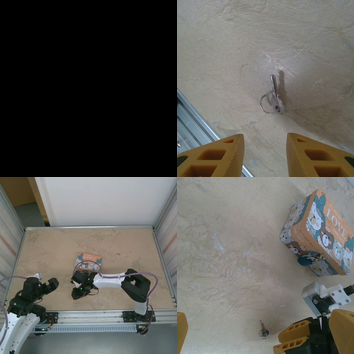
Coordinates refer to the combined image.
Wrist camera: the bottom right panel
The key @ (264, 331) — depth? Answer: ~0.264 m
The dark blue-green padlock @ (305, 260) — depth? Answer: ~0.342 m
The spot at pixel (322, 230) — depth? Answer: ~0.302 m
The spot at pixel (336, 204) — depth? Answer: ~0.526 m
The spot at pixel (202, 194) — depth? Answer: ~0.232 m
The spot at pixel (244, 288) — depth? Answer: ~0.256 m
